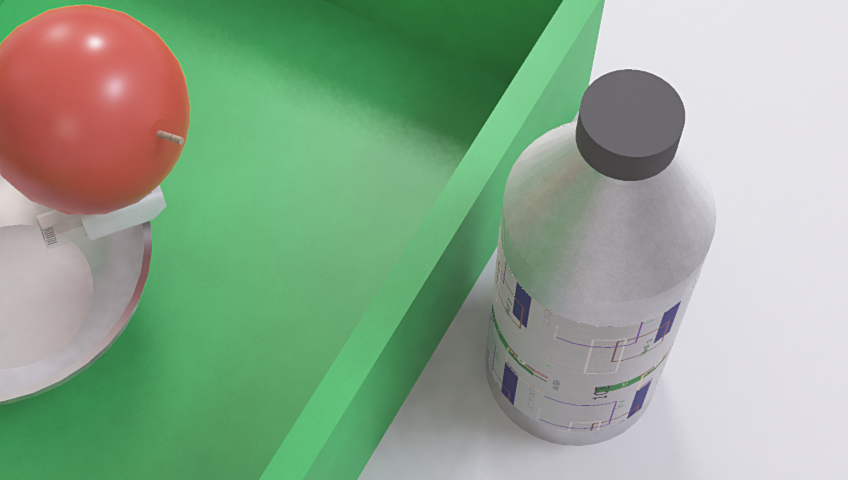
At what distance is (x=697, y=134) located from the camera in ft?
2.022

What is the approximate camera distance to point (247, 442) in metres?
0.544

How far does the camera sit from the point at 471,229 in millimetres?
528

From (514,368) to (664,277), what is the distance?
0.091 m

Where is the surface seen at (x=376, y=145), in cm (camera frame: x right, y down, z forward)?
(-2.0, -4.0, 60.8)

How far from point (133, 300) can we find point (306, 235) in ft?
0.278

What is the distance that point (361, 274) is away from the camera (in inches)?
22.78

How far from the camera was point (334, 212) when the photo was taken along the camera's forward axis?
1.943 ft

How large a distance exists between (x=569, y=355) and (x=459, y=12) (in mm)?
183

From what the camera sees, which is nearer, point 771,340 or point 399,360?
point 399,360

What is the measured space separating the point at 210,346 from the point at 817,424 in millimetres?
235

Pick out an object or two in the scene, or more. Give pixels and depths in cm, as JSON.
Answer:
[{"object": "bottle", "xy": [596, 262], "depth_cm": 43.5}]

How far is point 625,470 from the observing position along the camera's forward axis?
1.782 feet

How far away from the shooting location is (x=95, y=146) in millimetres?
482

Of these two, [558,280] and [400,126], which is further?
[400,126]

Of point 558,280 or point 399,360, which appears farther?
point 399,360

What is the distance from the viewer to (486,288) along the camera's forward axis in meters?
0.580

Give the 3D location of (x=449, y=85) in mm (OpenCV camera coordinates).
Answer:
(11, -67, 624)
